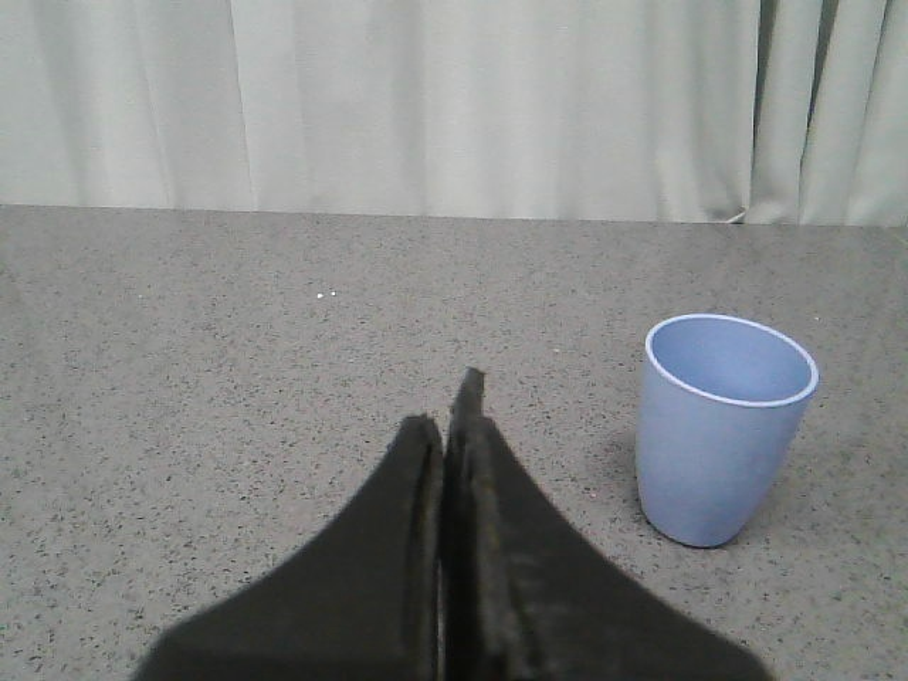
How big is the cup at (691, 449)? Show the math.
Physical span ≈ 12.0 cm
Opposite edges: (657, 527), (749, 321)
Span in pixels = √((749 − 657)² + (527 − 321)²) = 226 px
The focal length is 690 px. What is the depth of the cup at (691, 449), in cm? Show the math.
Depth = focal length × physical span / span in pixels = 690 × 12.0 / 226 = 36.6 cm
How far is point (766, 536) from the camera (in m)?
0.379
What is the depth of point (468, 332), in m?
0.553
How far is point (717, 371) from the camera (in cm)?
38.0
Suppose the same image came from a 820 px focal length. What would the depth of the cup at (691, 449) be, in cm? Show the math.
Depth = focal length × physical span / span in pixels = 820 × 12.0 / 226 = 43.5 cm
